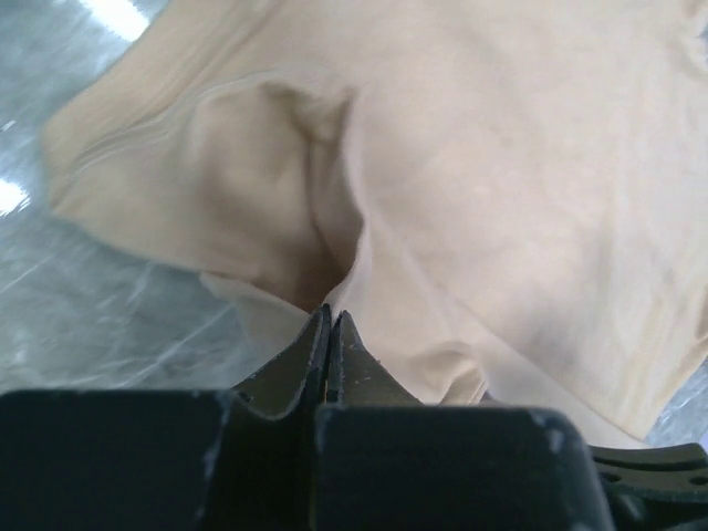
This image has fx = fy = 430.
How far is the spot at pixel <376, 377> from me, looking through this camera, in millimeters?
Roughly 89 millimeters.
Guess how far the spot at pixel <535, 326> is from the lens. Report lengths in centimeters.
Estimated at 33.8 centimeters.
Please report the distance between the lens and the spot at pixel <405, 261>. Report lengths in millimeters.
Estimated at 251 millimeters.
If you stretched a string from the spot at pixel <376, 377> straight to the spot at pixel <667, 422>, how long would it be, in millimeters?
The distance is about 646 millimeters.
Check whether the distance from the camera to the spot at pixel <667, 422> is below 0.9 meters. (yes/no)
Yes.
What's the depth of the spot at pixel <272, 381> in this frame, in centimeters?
I'd estimate 8.6 centimeters.
